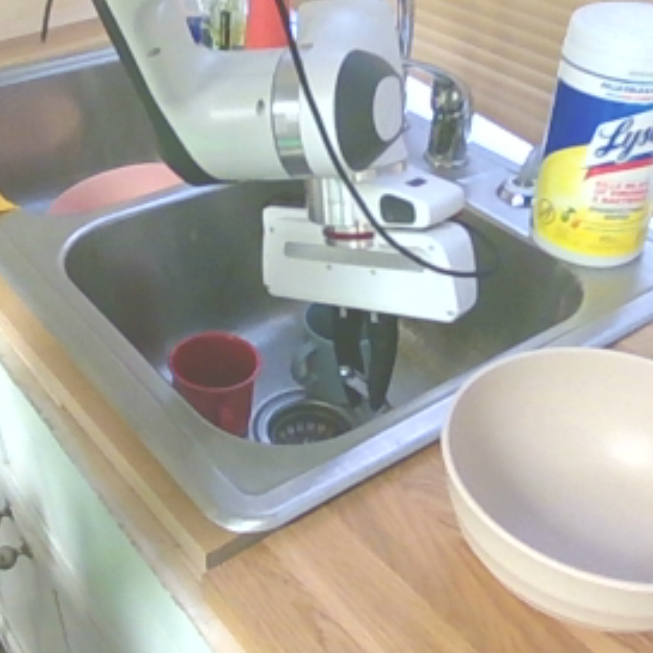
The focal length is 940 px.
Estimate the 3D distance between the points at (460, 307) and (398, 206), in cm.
9.4
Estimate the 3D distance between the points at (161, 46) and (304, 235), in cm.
24.7
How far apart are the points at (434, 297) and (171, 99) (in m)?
0.259
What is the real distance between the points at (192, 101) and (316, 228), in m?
0.182
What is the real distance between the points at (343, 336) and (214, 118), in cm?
25.0
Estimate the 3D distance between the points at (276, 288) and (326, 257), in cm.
6.6
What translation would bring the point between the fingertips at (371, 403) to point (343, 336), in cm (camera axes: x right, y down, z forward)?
-2.7, -6.1, -1.8
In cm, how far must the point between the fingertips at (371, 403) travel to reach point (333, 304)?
9.8
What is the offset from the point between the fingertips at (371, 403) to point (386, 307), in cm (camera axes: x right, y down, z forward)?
0.4, -8.6, -6.5
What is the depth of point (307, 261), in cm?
82.2
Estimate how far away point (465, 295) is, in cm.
74.6
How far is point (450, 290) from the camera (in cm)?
73.5
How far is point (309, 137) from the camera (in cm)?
64.6
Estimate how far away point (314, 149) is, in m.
0.651
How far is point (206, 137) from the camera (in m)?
0.676
